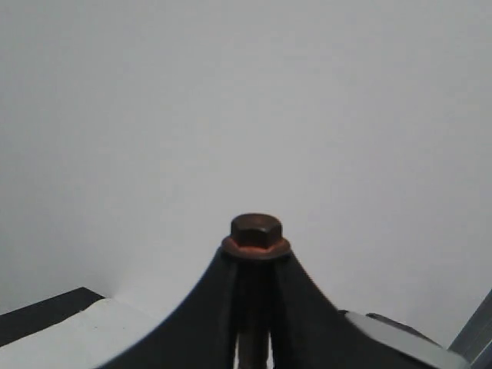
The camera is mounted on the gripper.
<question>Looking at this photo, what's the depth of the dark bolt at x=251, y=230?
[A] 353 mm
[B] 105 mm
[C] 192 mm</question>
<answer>B</answer>
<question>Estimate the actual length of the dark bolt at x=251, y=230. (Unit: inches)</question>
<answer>0.6 in.</answer>
